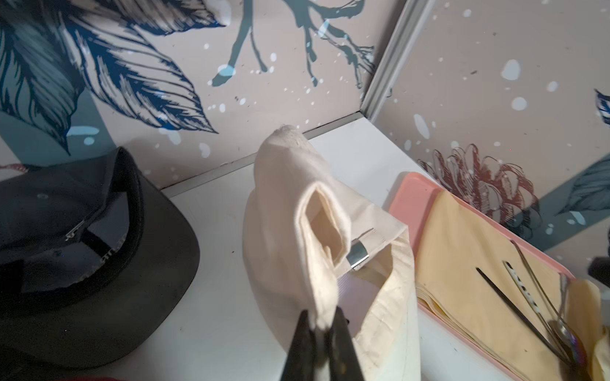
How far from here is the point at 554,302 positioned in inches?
17.02

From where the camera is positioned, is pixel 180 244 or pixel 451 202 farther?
pixel 451 202

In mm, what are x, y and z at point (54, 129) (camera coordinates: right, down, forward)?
(-285, -66, 292)

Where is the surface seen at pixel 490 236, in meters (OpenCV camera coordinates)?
(0.371, 0.086, 0.481)

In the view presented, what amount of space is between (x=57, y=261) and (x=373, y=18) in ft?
2.127

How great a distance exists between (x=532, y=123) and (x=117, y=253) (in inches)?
27.51

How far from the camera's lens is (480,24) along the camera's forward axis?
444 millimetres

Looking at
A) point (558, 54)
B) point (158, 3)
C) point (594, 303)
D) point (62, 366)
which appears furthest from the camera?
point (594, 303)

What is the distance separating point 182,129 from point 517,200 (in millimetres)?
676

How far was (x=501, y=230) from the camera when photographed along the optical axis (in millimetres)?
504

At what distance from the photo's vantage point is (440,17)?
48.8 centimetres

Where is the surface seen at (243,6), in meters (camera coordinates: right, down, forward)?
(-0.084, -0.237, 0.334)

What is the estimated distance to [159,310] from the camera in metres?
0.299

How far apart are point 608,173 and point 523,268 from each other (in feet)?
0.674

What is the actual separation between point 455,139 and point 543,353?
1.303ft

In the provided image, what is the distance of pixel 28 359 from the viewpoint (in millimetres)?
235

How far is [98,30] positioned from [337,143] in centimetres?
42.2

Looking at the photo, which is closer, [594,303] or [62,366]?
[62,366]

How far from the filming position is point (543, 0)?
373 millimetres

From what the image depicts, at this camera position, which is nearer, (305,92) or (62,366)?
(62,366)

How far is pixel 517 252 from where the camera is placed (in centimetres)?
48.0

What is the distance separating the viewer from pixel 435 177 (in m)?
0.643

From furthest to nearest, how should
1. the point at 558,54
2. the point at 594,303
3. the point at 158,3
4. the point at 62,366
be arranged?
1. the point at 594,303
2. the point at 558,54
3. the point at 158,3
4. the point at 62,366
